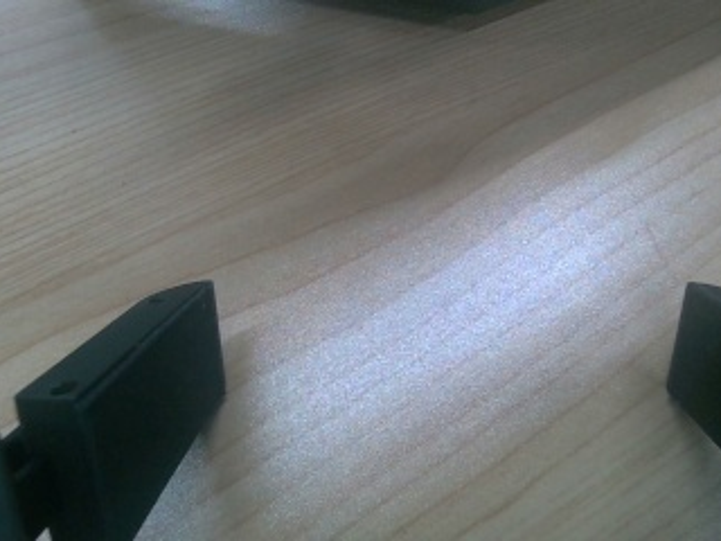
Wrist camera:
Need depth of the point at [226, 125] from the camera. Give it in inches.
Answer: 5.7 inches
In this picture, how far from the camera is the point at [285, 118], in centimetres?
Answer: 14.4 centimetres
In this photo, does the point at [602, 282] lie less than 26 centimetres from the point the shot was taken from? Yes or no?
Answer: yes
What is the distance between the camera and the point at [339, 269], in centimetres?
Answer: 11.7 centimetres
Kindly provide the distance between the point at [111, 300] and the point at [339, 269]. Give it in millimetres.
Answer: 48 millimetres
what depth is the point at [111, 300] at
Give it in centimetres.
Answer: 10.5 centimetres
